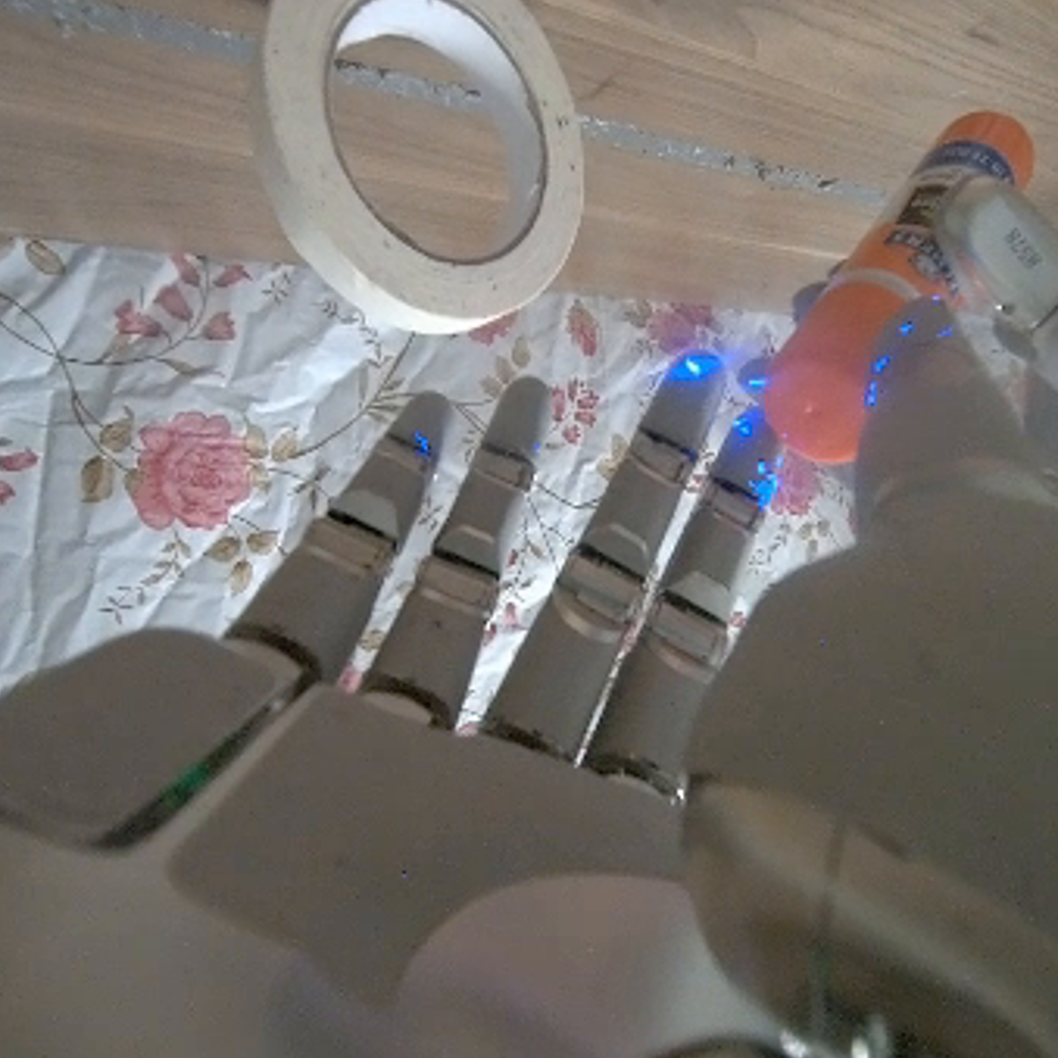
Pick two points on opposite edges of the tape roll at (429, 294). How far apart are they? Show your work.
Actual size ≈ 11.2 cm
Edges: (260, 160), (582, 160)
Size in the image = 582 − 260 = 322 px
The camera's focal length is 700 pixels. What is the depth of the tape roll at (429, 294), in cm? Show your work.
Distance = focal length × actual size ÷ size in the image = 700 × 11.2 ÷ 322 = 24.3 cm
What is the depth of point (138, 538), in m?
0.484
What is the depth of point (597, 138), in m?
0.363
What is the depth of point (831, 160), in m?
0.408
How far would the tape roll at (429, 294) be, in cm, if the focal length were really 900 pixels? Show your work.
Distance = focal length × actual size ÷ size in the image = 900 × 11.2 ÷ 322 = 31.3 cm
